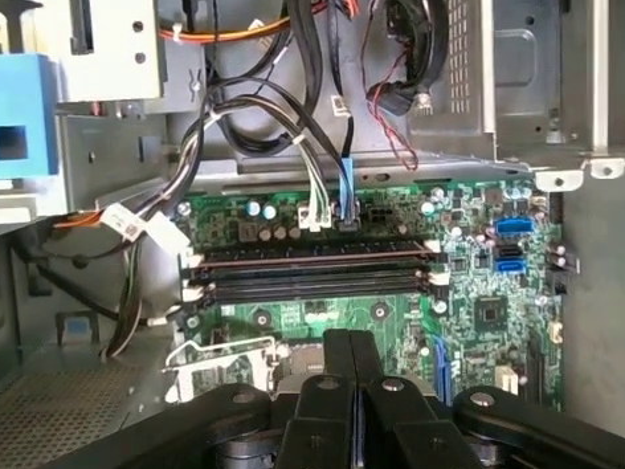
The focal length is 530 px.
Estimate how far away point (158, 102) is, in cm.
27.3
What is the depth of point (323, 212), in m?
0.29
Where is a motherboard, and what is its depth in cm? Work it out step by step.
Position in the image: (450, 270)
Endpoints: (210, 287), (562, 295)
Size in the image = √((562 − 210)² + (295 − 287)²) = 352 px
Physical size ≈ 21.9 cm
Distance = focal length × physical size ÷ size in the image = 530 × 21.9 ÷ 352 = 33.0 cm
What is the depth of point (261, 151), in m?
0.32
